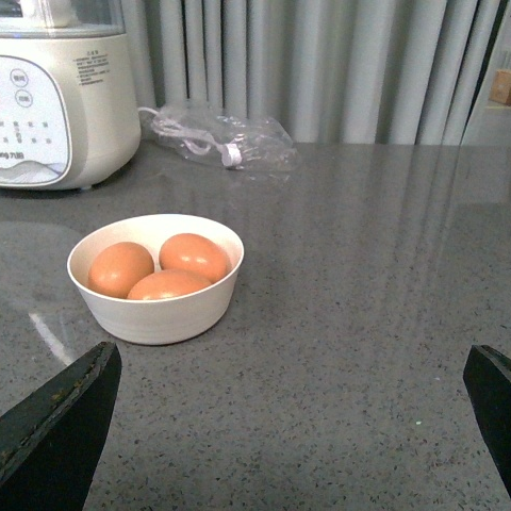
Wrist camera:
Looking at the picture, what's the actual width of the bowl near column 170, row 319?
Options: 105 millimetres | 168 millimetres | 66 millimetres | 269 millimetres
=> 105 millimetres
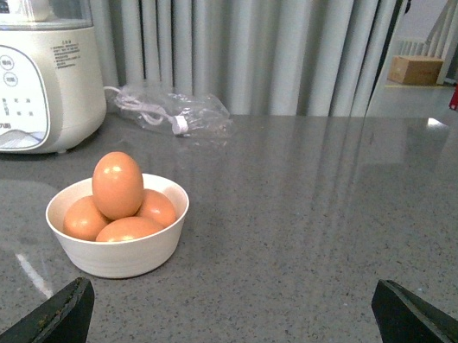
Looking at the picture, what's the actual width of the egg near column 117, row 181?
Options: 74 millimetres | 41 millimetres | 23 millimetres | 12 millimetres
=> 41 millimetres
